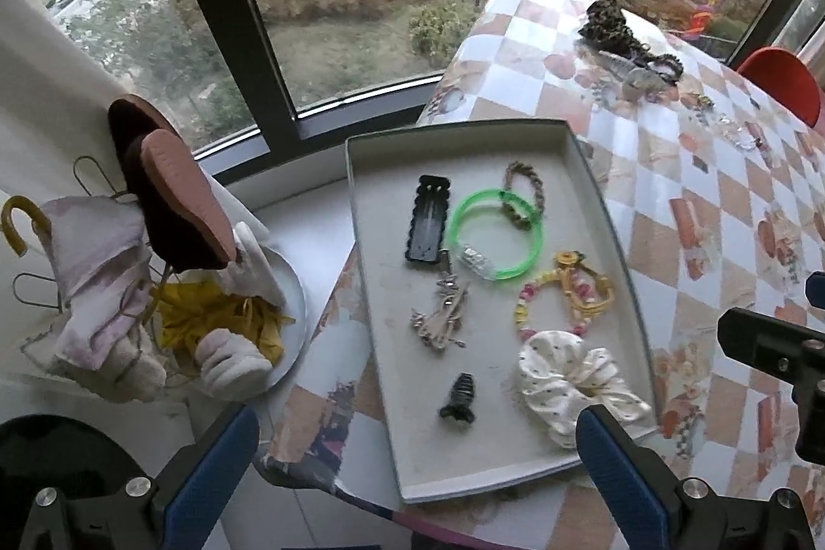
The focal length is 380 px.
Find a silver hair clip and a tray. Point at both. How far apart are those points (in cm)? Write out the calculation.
Silver hair clip: pixel (437, 327), depth ≈ 28.5 cm
Tray: pixel (441, 461), depth ≈ 27.0 cm
Difference across the image ≈ 10.2 cm
Depth difference = 28.5 - 27.0 = 1.5 cm
Total distance = √(difference across the image² + depth difference²) = √(10.2² + 1.5²) = 10.3 cm
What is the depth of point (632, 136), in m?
0.364
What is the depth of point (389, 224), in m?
0.321
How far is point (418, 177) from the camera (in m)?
0.333
